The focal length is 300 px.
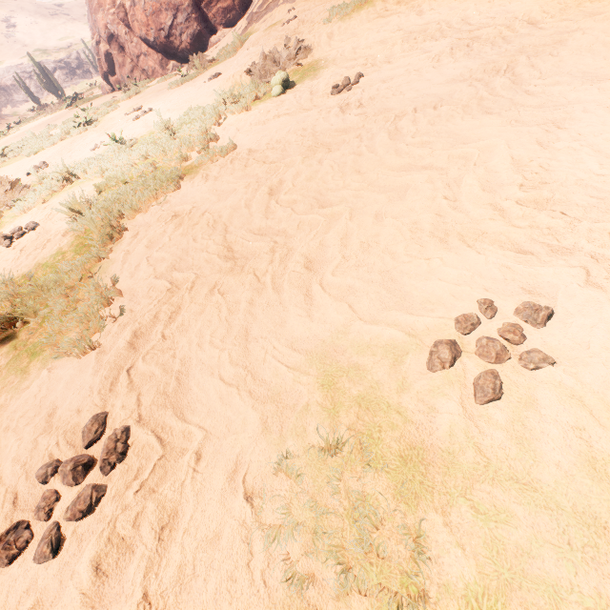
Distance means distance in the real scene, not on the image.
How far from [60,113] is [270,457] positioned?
26.8 metres

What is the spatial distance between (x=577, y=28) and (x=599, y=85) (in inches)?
73.2

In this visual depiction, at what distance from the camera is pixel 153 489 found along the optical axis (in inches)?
57.7

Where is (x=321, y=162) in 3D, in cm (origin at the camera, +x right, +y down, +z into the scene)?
(18, -156, 334)

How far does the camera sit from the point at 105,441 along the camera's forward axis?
5.31ft

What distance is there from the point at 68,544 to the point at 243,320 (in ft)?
4.50

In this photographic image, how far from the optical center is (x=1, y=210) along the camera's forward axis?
595 cm

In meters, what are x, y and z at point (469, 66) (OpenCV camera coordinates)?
(2.09, -3.04, 3.88)

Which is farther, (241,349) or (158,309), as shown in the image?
(158,309)

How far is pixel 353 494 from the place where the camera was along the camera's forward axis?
45.3 inches

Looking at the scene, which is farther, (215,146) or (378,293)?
(215,146)

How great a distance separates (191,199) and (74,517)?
3274 millimetres

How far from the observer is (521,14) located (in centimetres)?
442

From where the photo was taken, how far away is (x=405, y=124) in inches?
130

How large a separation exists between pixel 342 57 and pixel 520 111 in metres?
4.60

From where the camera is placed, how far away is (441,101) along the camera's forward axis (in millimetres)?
3428

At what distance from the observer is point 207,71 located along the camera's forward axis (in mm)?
10984

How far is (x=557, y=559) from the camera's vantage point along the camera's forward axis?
94 centimetres

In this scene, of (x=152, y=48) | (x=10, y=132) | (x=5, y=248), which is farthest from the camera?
(x=10, y=132)

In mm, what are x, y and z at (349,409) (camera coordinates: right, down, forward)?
(209, 492, 1438)

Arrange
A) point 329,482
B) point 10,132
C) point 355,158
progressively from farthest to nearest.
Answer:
point 10,132
point 355,158
point 329,482

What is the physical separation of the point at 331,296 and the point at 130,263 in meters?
2.26

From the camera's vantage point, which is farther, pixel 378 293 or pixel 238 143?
pixel 238 143
